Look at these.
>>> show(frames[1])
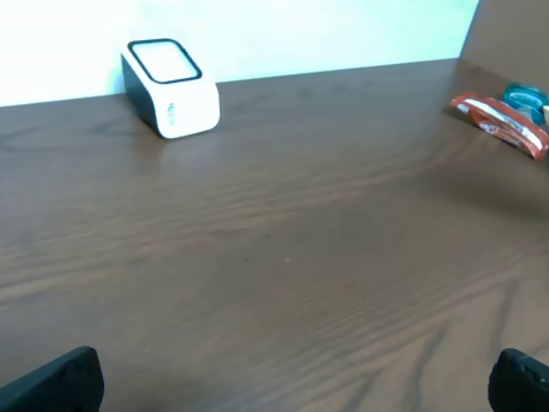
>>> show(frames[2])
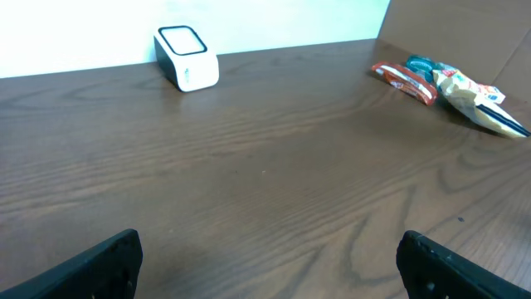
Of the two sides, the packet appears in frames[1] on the right.
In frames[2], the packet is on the right.
